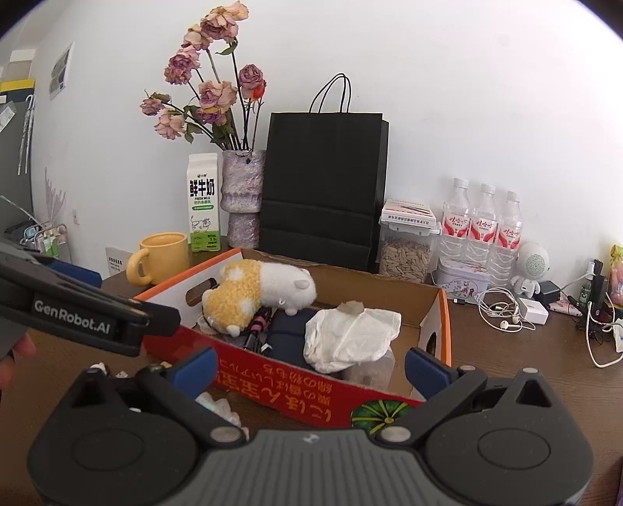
Question: Pixel (78, 357) or pixel (398, 167), farther from camera?
Answer: pixel (398, 167)

Question: Find the depth of pixel (214, 391). Answer in cm.
Answer: 26.7

Question: Who is nearer to the camera, pixel (247, 285) or pixel (369, 324)?
Answer: pixel (369, 324)

Question: From the viewpoint of this shot, is pixel (71, 238) under 300 cm away? Answer yes or no.
Answer: Yes

Question: Depth to pixel (192, 441), please. Answer in cm.
Answer: 5.0

